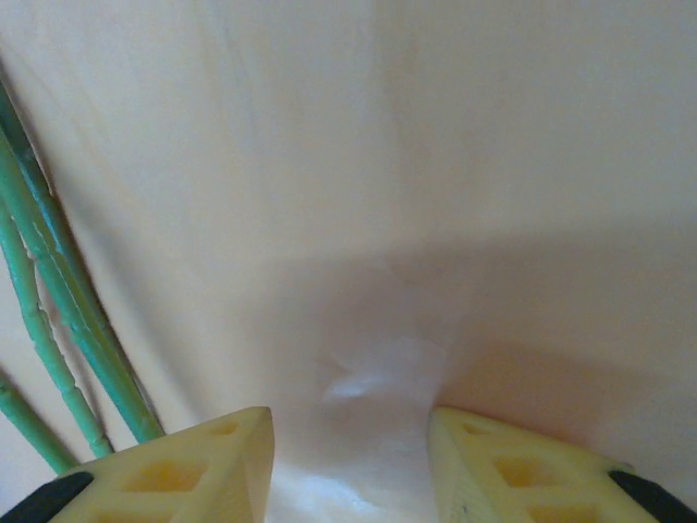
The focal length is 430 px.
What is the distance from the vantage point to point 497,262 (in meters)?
0.073

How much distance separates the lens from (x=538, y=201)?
2.63 inches

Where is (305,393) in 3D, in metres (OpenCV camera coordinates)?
(-0.010, 0.030, 0.102)

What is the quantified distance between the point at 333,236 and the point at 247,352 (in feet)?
0.131

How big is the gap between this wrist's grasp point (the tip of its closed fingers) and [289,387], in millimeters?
19

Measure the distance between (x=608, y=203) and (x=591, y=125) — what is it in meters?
0.012

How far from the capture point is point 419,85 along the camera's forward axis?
0.066m

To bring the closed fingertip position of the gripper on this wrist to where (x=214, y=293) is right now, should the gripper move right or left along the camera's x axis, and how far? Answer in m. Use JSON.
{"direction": "left", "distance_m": 0.032}

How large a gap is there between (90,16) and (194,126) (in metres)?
0.027

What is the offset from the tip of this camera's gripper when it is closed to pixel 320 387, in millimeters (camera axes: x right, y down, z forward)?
(-7, -7, 6)

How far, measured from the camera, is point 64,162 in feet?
0.320

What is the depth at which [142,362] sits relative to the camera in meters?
0.119

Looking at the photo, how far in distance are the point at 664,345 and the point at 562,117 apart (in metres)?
0.041

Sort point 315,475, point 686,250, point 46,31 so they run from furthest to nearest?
point 315,475 → point 46,31 → point 686,250

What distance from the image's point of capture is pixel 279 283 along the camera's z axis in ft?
0.298

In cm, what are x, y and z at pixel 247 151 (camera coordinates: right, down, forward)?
(-1.9, -2.1, 8.1)

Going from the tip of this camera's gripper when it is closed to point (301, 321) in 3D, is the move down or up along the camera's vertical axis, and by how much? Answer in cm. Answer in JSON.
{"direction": "up", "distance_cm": 2.3}

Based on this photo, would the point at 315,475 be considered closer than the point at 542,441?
No

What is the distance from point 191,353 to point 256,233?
1.68 inches

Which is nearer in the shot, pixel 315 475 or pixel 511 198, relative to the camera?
pixel 511 198

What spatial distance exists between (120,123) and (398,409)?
0.084 meters

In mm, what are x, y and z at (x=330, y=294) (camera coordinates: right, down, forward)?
(-4, 6, 88)

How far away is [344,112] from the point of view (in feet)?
0.235

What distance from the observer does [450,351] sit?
0.274 ft

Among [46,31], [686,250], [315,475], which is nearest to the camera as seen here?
[686,250]

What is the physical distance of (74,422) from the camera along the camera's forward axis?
14.7cm

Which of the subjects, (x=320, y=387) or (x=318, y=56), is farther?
(x=320, y=387)
